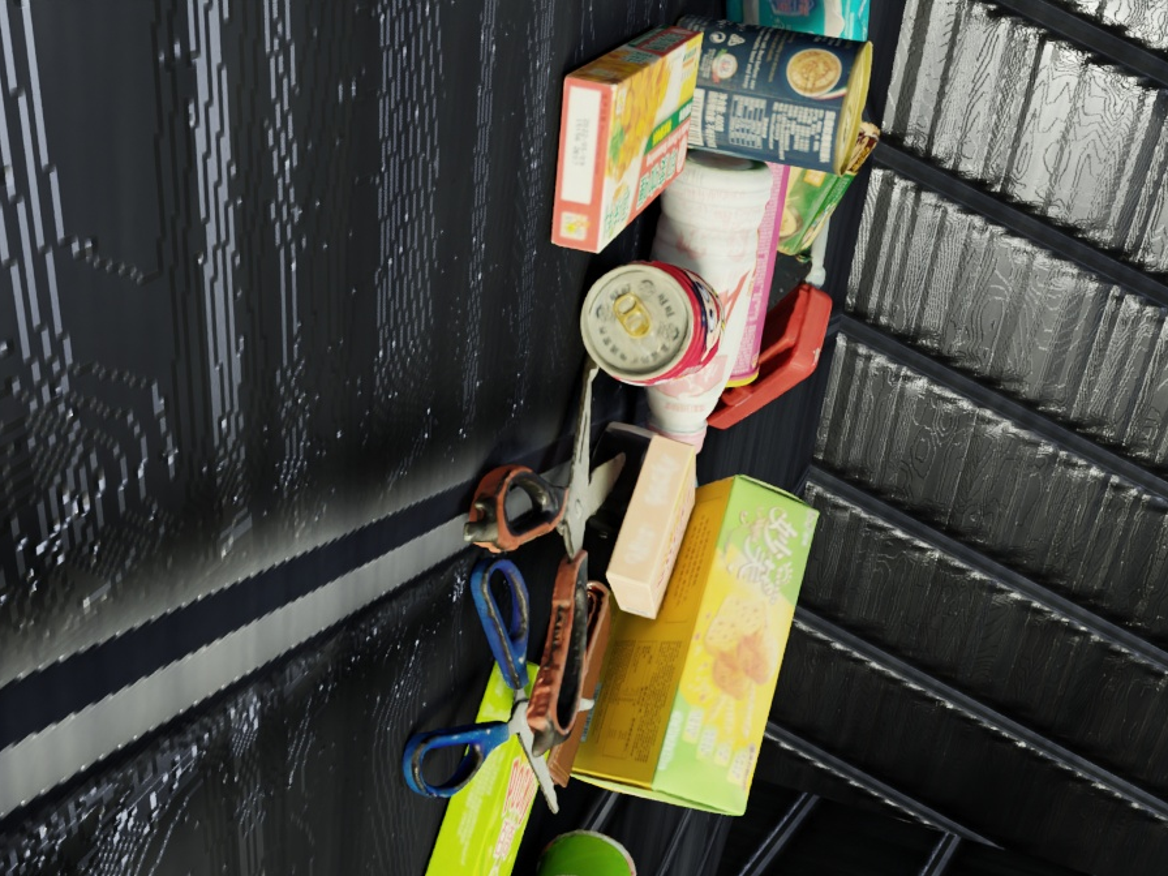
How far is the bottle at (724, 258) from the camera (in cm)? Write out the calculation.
Edge pixels: (723, 154), (671, 437)
Physical size: about 18.5 cm
Size in pixels = sqrt((723 - 671)^2 + (437 - 154)^2) = 288 px
Focal length: about 1200 px
Depth = focal length * physical size / size in pixels = 1200 * 18.5 / 288 = 77.1 cm
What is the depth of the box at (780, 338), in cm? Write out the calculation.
Edge pixels: (827, 220), (709, 424)
Physical size: about 19.8 cm
Size in pixels = sqrt((827 - 709)^2 + (424 - 220)^2) = 236 px
Depth = focal length * physical size / size in pixels = 1200 * 19.8 / 236 = 100.7 cm
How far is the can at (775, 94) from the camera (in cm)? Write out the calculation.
Edge pixels: (678, 23), (871, 53)
Physical size: about 11.4 cm
Size in pixels = sqrt((871 - 678)^2 + (53 - 23)^2) = 195 px
Depth = focal length * physical size / size in pixels = 1200 * 11.4 / 195 = 70.2 cm
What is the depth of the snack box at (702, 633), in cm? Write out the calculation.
Edge pixels: (739, 474), (657, 801)
Physical size: about 23.0 cm
Size in pixels = sqrt((739 - 657)^2 + (801 - 474)^2) = 337 px
Depth = focal length * physical size / size in pixels = 1200 * 23.0 / 337 = 81.9 cm
